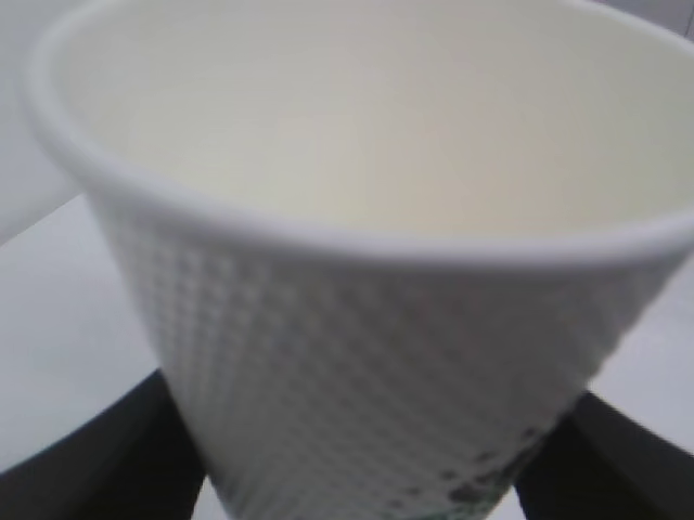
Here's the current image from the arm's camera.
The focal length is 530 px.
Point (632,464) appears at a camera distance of 7.3 cm.
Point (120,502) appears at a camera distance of 7.5 cm.
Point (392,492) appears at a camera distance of 7.3 cm.
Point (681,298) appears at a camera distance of 37.3 cm.
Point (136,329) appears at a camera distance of 35.3 cm.
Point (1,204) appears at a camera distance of 45.5 cm.
